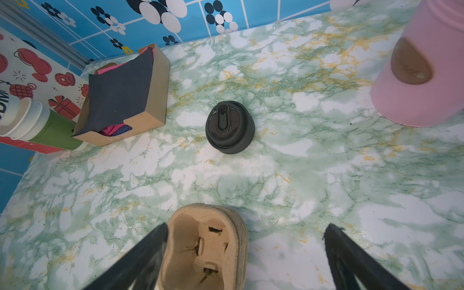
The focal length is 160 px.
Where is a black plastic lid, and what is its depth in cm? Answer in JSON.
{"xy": [229, 122], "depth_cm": 27.9}
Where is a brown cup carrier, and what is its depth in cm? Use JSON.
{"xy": [206, 248], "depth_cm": 22.3}
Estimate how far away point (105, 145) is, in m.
0.408
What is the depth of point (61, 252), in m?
0.325
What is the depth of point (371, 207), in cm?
21.8
